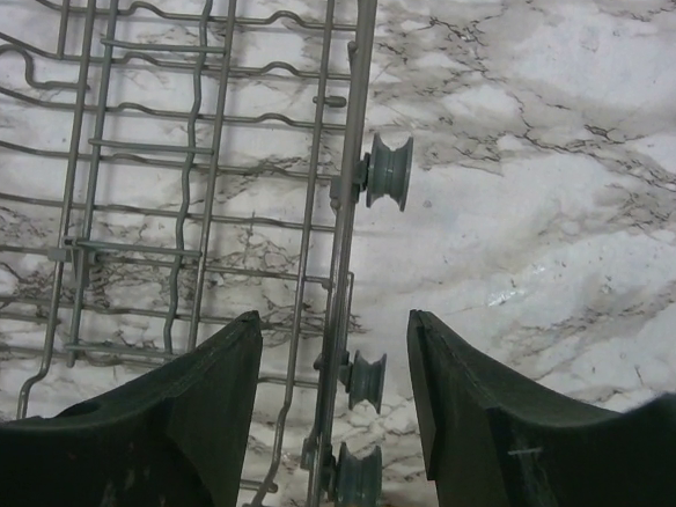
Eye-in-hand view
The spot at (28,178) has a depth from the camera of 27.5 centimeters.
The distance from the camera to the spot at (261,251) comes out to 26.6 centimeters.
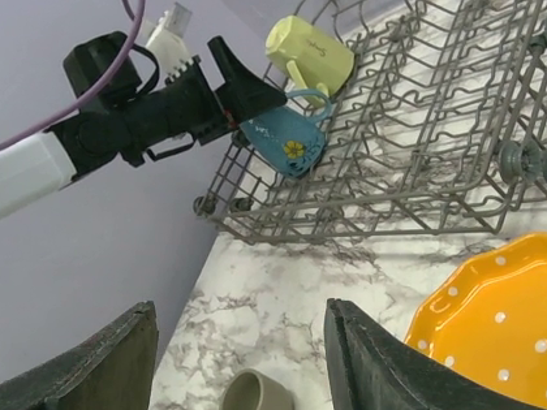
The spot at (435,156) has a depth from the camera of 53.8 centimeters.
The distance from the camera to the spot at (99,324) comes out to 76.8 centimeters.
